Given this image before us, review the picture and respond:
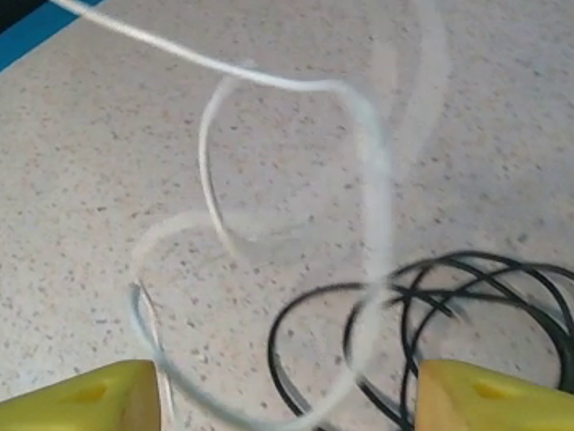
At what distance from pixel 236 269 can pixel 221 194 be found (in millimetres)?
52

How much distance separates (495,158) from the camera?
33.4cm

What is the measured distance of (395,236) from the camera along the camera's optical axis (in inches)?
12.91

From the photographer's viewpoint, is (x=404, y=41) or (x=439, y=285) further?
(x=404, y=41)

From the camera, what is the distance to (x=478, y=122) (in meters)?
0.35

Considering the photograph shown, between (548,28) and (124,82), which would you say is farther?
(124,82)

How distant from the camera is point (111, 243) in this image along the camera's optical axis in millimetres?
381

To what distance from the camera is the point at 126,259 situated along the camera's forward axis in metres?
0.37

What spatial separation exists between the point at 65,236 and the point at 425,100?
0.767 feet

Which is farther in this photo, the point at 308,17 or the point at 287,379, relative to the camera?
the point at 308,17

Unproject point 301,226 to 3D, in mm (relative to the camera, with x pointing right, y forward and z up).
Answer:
(8, 348, -6)

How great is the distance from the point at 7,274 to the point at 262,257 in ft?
0.55

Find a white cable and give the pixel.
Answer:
(381, 152)

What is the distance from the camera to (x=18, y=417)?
75 millimetres

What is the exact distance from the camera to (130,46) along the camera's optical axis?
1.574ft

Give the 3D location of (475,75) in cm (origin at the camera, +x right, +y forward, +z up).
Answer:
(10.9, 36.5, 8.1)

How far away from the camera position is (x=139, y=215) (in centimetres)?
38.7

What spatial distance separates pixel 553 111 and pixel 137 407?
311 millimetres
